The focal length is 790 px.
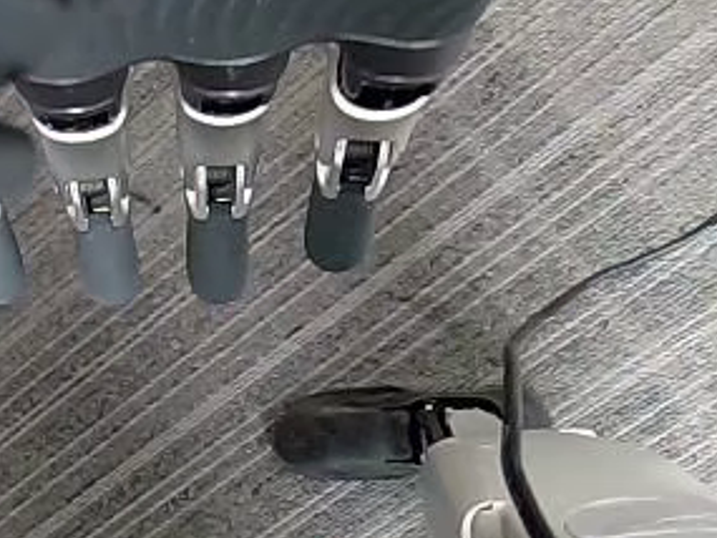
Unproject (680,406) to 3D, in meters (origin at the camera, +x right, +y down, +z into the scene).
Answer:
(0.216, 0.099, 0.617)

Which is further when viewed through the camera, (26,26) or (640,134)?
(640,134)

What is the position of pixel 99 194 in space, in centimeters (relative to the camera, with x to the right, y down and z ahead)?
(-5.6, -1.7, 16.9)

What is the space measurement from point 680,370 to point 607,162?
0.153 metres

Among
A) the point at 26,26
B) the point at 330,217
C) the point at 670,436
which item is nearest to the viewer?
the point at 26,26

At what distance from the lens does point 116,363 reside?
0.621 meters

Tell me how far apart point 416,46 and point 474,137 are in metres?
0.517

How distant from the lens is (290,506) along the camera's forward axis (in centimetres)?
61.3

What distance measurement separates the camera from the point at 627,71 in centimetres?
63.3

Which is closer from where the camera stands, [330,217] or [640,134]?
[330,217]

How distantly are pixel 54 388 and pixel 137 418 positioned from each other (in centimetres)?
7.7

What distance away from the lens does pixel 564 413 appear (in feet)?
2.024

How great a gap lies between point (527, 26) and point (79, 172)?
0.525 meters

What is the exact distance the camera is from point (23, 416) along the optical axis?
0.617 metres

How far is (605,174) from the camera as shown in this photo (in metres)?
0.629

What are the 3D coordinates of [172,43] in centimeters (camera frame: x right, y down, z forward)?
(-2.1, -2.5, 9.1)

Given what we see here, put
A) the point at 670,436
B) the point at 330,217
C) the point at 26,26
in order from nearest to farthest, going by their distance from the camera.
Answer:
1. the point at 26,26
2. the point at 330,217
3. the point at 670,436

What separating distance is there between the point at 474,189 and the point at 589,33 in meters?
0.127

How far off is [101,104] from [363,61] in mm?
46

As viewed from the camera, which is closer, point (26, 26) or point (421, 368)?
point (26, 26)

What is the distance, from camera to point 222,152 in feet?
0.583

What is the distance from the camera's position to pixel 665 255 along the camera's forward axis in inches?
24.59

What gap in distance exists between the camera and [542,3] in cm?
63.7
